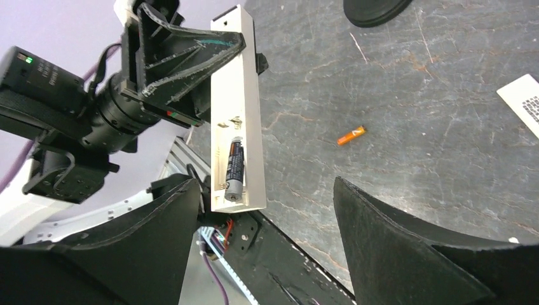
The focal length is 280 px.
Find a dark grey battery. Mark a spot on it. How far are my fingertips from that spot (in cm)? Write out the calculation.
Where the fingertips would meet: pixel (265, 185), depth ~ 14.9 cm
Dark grey battery: pixel (234, 168), depth ~ 16.6 cm
Forward = object depth - fingertip depth = 16.6 - 14.9 = 1.7 cm
Right of the fingertips ~ -1.9 cm
Down from the fingertips ~ -0.8 cm
Total distance = sqrt(forward**2 + right**2 + down**2) = sqrt(1.7**2 + (-1.9)**2 + (-0.8)**2) = 2.7 cm
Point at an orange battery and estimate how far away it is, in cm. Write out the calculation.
Pixel: (356, 133)
Edges: (338, 143), (364, 128)
Span in pixels = sqrt((364 - 338)**2 + (143 - 128)**2) = 30 px
Physical span ~ 4.1 cm
Depth = focal length * physical span / span in pixels = 280 * 4.1 / 30 = 38.3 cm
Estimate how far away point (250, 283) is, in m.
0.460
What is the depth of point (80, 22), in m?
0.537
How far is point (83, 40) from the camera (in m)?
0.551
